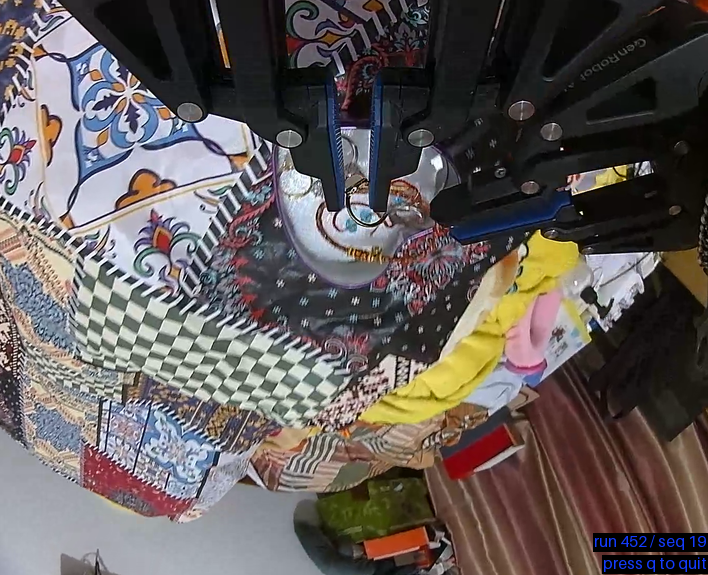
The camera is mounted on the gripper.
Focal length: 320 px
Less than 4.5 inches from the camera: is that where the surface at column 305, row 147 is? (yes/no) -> yes
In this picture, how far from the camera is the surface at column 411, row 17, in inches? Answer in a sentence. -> The surface at column 411, row 17 lies at roughly 5 inches from the camera.
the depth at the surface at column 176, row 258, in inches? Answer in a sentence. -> The range from the camera to the surface at column 176, row 258 is 7 inches.
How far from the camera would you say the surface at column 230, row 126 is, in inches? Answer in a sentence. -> Seen from the camera, the surface at column 230, row 126 lies at a depth of 6 inches.
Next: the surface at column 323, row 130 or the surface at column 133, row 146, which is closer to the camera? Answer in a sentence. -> Looking at the surface at column 323, row 130 and the surface at column 133, row 146, what sits nearer the lens is the surface at column 323, row 130.
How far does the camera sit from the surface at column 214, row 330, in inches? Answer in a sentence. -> The distance from the camera to the surface at column 214, row 330 is 9 inches.
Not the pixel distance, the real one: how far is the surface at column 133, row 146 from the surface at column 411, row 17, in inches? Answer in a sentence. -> The distance of the surface at column 133, row 146 from the surface at column 411, row 17 is about 7 inches.
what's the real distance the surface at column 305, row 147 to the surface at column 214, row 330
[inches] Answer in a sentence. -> The surface at column 214, row 330 lies at a distance from the surface at column 305, row 147 of about 7 inches.
